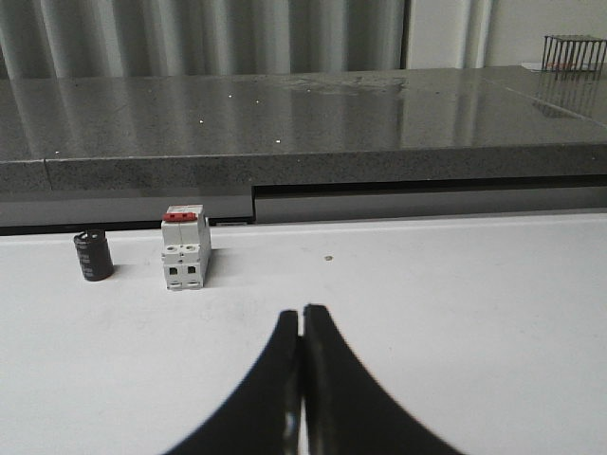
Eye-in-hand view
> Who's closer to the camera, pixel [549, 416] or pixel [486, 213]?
pixel [549, 416]
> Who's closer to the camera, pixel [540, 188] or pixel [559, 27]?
pixel [540, 188]
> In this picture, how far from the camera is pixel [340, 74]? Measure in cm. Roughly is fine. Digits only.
104
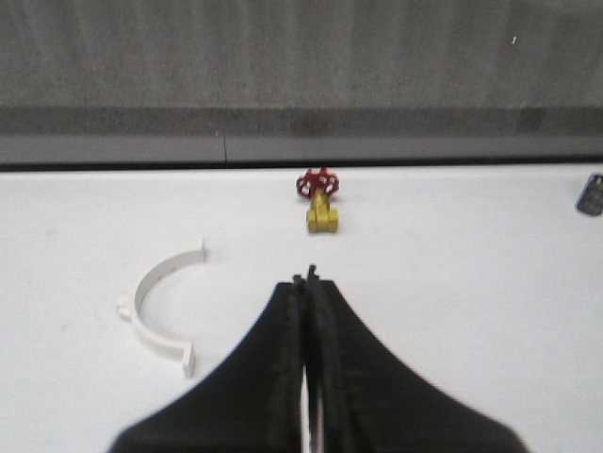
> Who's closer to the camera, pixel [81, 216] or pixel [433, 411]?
pixel [433, 411]
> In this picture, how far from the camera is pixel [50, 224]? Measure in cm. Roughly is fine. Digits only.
52
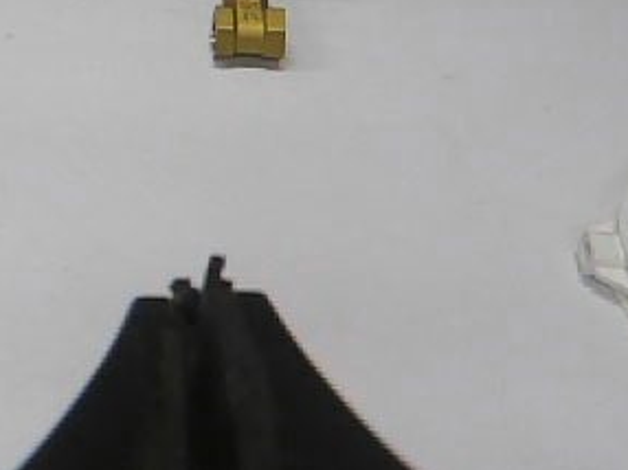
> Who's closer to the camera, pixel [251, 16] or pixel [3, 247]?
pixel [3, 247]
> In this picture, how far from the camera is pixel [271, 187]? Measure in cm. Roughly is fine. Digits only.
46
